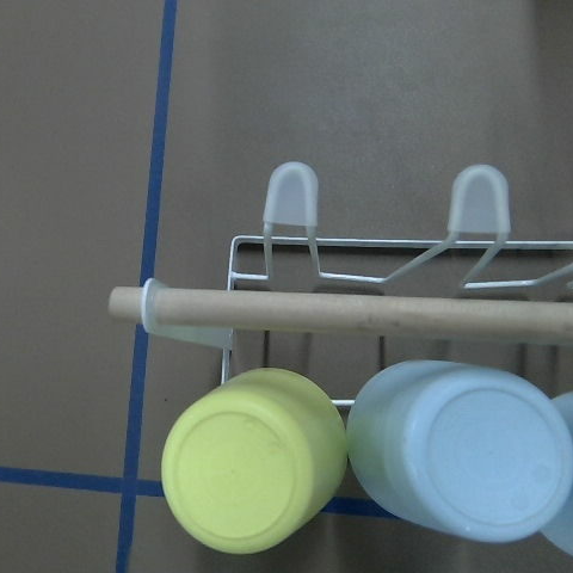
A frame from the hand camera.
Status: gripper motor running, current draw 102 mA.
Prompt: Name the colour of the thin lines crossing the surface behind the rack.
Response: Dark blue

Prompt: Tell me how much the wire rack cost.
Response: I can't tell what the rack cost from a photo.

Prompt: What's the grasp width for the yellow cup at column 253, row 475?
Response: approx. 6 cm

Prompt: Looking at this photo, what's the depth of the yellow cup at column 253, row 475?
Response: approx. 19 cm

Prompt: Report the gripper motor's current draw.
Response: The gripper motor is drawing 102 mA.

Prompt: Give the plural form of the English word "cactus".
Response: The plural of "cactus" is "cacti" or "cactuses".

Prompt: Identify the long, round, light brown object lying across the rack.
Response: A wooden rod

